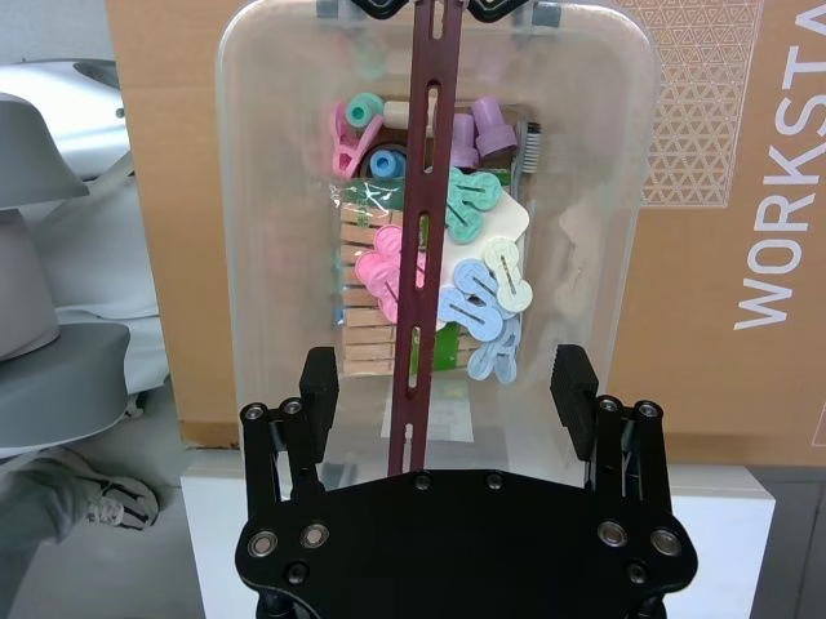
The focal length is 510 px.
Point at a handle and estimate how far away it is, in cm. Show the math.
Location: (425, 194)
Opposite edges: (401, 236), (442, 238)
Size in pixels = √((442 - 401)² + (238 - 236)²) = 41 px
Physical size ≈ 1.7 cm
Depth = focal length × physical size / size in pixels = 510 × 1.7 / 41 = 21.1 cm
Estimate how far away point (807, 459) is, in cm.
42.1
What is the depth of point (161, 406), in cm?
104.8
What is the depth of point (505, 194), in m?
0.345
